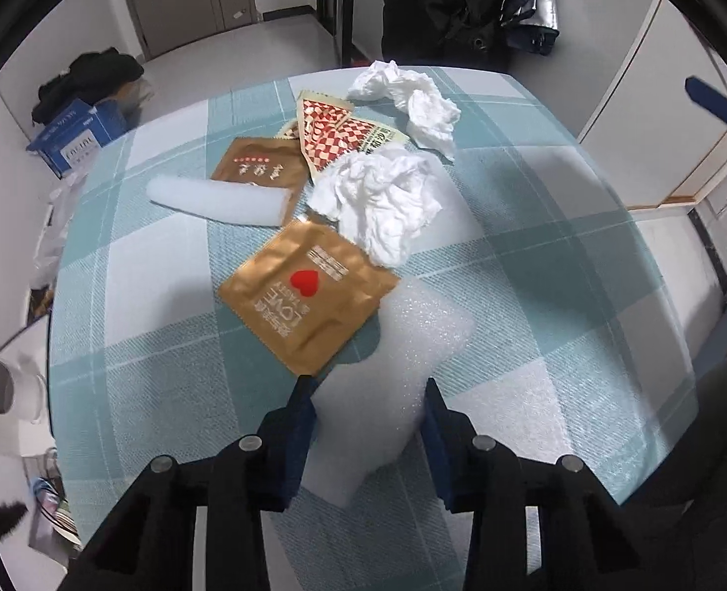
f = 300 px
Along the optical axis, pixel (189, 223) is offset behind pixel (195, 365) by 2.9 centimetres.
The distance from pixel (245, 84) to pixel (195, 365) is 126.7 centimetres.
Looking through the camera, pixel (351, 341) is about 13.2 centimetres away.
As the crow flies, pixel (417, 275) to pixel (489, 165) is 10.4 centimetres.
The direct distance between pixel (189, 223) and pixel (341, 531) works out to 17.5 centimetres.
